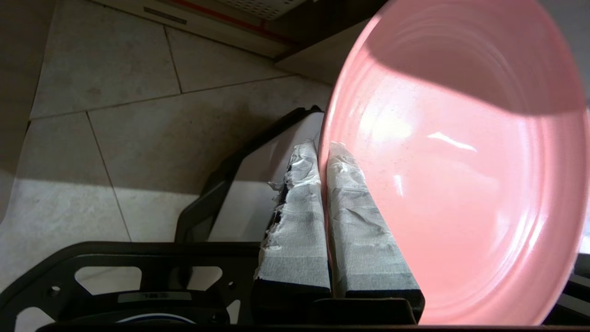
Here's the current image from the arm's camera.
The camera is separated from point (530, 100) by 18.3 cm.
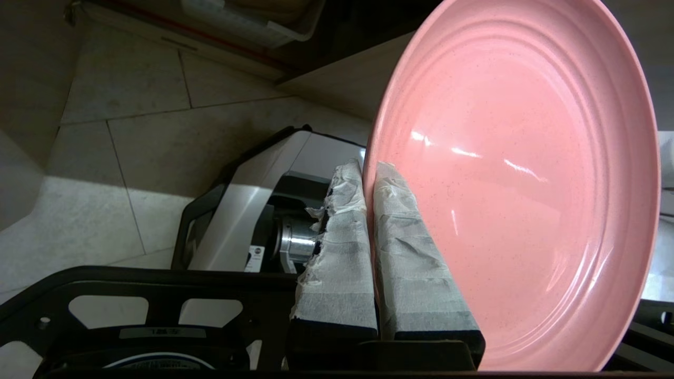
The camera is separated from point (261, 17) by 60.5 cm.
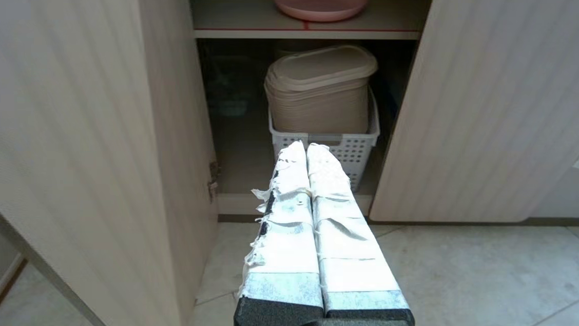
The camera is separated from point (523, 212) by 85.5 cm.
